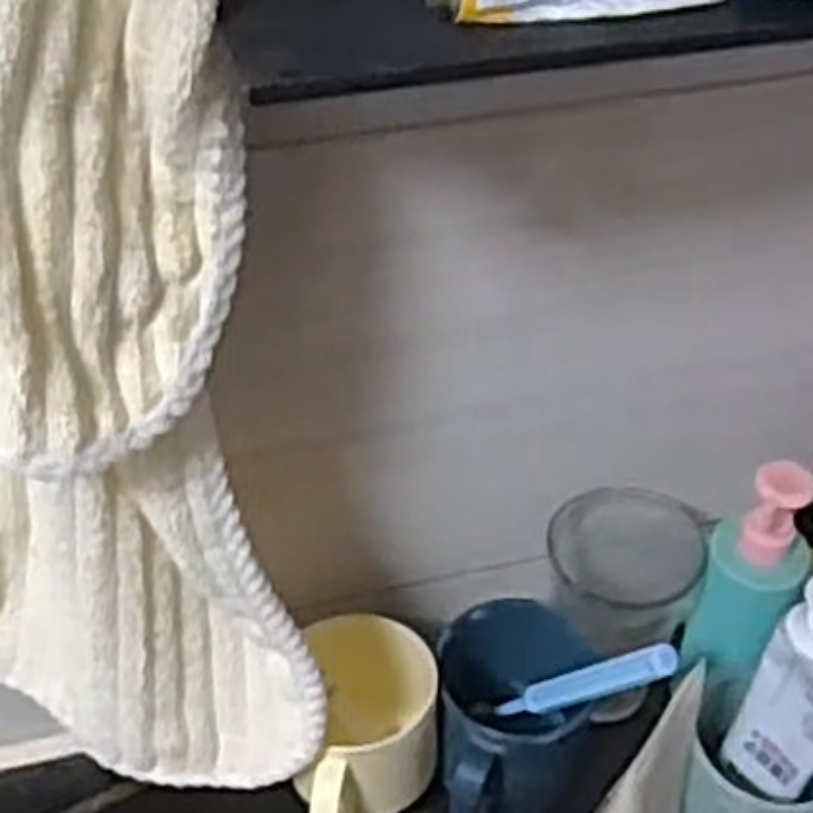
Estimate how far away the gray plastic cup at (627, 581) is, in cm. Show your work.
Edges: (607, 486), (607, 657)
Real span ≈ 9.4 cm
Apparent span = 657 − 486 = 171 px
Focal length ≈ 1350 px
Distance from the camera = focal length × real span / apparent span = 1350 × 9.4 / 171 = 74.2 cm
